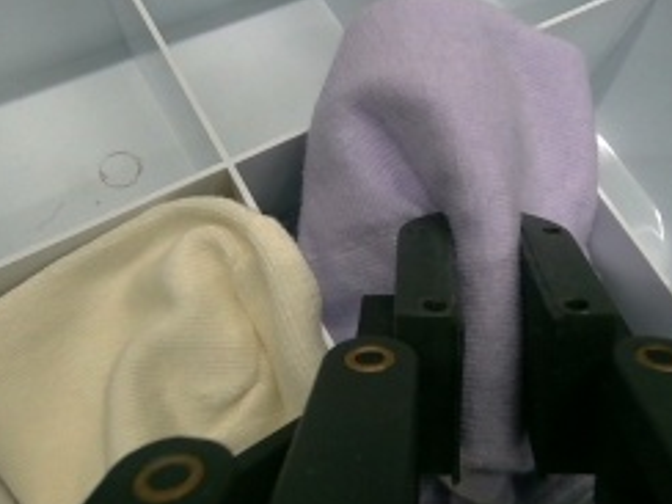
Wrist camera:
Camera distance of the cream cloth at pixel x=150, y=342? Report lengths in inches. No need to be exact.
4 inches

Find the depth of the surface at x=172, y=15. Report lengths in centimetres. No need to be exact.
18 centimetres

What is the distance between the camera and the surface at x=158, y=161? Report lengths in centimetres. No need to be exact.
17 centimetres

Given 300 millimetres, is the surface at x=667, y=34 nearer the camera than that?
Yes

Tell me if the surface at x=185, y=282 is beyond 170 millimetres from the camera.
No

